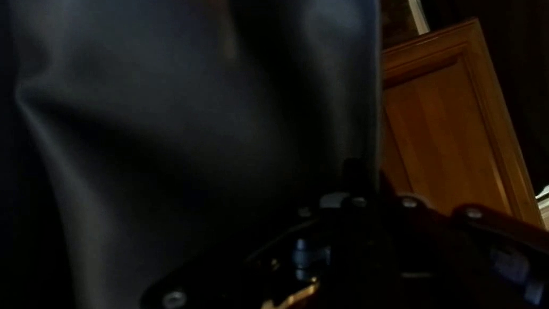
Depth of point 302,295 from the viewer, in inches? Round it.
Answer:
5 inches or so.
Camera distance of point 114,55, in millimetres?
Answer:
Looks like 180 millimetres.
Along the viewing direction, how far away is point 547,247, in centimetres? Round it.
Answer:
About 10 centimetres.
